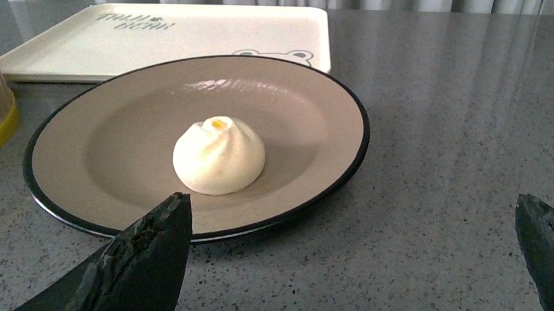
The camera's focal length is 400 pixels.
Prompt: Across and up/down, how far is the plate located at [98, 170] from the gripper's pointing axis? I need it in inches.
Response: The in-plane displacement from the gripper axis to the plate located at [98, 170] amounts to 5.8 inches to the left and 3.5 inches down.

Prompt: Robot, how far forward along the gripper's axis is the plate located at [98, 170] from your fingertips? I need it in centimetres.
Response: Estimated 12.9 centimetres.

